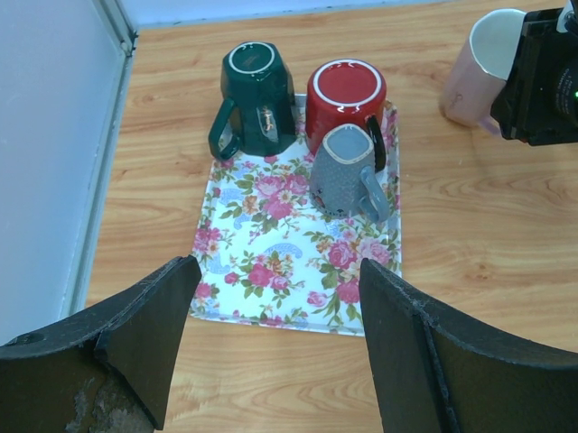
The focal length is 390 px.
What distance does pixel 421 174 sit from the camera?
0.455m

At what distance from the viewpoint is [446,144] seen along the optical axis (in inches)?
18.57

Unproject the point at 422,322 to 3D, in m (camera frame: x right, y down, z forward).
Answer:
(0.030, 0.024, 0.088)

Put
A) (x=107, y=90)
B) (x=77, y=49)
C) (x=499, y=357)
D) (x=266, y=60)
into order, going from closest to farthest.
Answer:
(x=499, y=357)
(x=266, y=60)
(x=77, y=49)
(x=107, y=90)

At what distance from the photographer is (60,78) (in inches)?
18.61

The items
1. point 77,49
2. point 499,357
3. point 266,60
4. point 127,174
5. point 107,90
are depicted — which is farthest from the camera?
point 107,90

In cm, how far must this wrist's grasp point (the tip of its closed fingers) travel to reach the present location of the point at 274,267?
26.1

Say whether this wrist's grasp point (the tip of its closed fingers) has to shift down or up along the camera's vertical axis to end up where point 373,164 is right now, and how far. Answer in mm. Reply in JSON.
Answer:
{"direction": "up", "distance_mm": 69}

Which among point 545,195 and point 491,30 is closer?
point 491,30

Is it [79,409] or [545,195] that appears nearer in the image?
[79,409]

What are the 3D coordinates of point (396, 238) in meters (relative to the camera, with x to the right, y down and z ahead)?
(0.110, 0.023, 0.403)

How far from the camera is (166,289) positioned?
116mm

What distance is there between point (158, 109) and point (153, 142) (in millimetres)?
58

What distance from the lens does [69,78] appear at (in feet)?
1.607

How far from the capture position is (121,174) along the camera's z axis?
478mm

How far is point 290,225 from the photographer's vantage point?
1.406ft

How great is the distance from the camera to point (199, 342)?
379 mm

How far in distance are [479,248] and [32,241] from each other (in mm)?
472

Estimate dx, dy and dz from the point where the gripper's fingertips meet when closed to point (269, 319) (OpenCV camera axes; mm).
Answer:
(-13, 83, 234)

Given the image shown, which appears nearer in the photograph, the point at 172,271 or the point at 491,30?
the point at 172,271

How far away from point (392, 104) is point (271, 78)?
173 mm

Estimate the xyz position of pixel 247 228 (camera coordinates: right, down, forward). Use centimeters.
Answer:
(-4.6, 1.4, 43.1)

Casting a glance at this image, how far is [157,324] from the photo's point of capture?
0.350 ft

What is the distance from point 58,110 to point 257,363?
0.382 meters

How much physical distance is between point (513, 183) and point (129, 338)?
46.2cm

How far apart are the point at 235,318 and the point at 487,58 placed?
37.7cm

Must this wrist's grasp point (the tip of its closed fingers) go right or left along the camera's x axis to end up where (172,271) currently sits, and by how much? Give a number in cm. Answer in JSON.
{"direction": "left", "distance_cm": 3.1}
